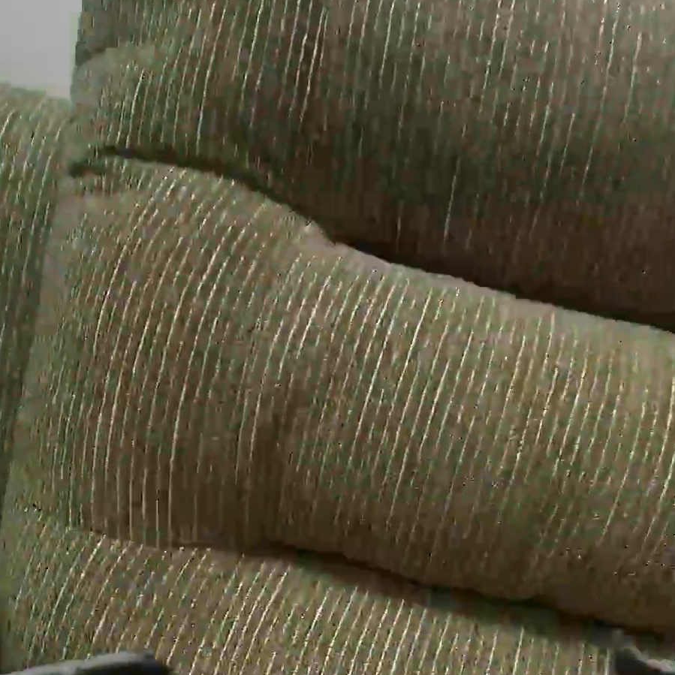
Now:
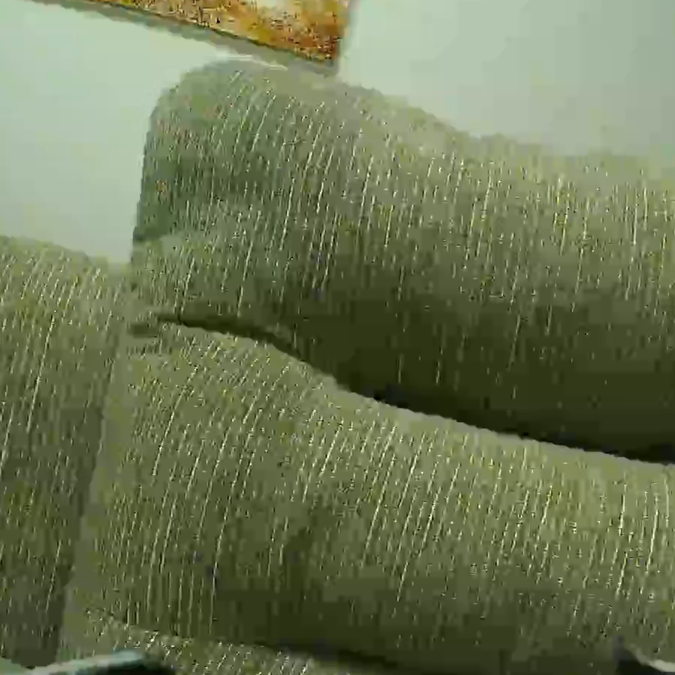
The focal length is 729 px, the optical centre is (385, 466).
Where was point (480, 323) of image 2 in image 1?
[503, 158]
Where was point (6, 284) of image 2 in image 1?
out of view
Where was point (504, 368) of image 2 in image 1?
[530, 215]
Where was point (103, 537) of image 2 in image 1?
[38, 421]
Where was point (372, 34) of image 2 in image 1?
out of view
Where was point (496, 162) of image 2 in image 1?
out of view
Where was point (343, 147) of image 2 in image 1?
out of view
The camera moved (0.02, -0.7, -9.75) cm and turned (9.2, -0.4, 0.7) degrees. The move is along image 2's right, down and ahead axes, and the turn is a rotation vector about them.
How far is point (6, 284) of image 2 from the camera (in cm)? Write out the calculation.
In image 1: out of view, so can't triangulate
Estimated depth ≈ 63.0 cm
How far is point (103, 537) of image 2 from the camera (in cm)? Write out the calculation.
In image 1: (38, 421)
Lens distortion: too large to triangulate
Estimated depth ≈ 54.3 cm
